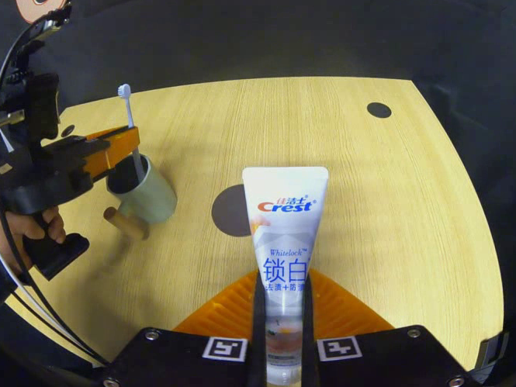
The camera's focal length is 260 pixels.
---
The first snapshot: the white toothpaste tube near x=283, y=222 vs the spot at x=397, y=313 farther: The spot at x=397, y=313.
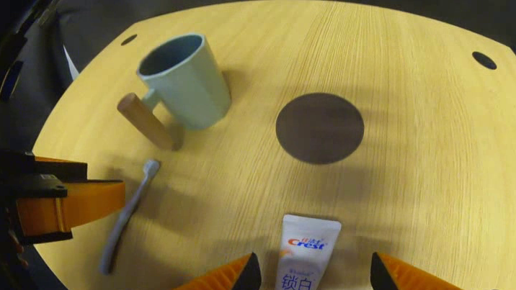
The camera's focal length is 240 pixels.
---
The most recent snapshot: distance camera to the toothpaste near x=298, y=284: 13 centimetres.
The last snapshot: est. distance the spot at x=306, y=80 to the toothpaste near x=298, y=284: 23 centimetres.
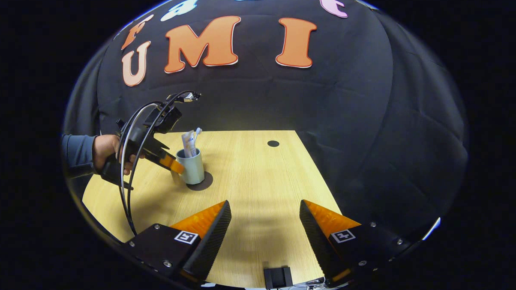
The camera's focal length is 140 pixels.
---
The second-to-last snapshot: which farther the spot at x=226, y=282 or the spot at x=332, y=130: The spot at x=332, y=130.
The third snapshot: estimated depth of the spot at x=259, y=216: 27 centimetres.
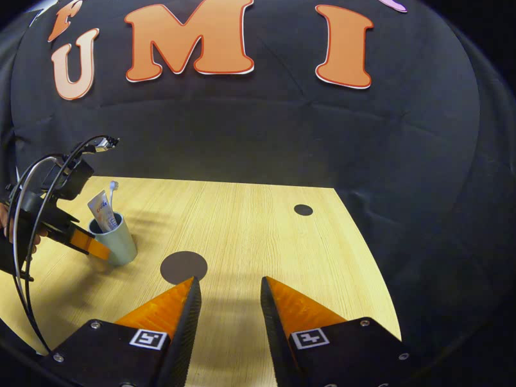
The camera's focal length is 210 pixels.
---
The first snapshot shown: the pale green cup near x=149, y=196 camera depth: 31 centimetres.
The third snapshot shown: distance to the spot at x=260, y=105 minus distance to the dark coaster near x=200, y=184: 19 centimetres.
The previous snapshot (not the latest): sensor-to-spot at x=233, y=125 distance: 61 centimetres.
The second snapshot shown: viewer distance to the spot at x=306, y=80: 25 centimetres.
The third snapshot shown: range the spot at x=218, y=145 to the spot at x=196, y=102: 23 centimetres.
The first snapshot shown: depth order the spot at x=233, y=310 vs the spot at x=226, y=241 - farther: The spot at x=226, y=241.
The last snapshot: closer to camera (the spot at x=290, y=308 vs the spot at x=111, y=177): The spot at x=290, y=308.
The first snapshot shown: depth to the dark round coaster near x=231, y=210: 35 centimetres.
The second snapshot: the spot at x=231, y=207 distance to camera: 20 centimetres.
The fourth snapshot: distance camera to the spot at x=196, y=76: 38 centimetres.
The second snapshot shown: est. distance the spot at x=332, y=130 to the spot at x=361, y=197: 8 centimetres.
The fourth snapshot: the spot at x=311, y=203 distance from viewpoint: 53 centimetres.
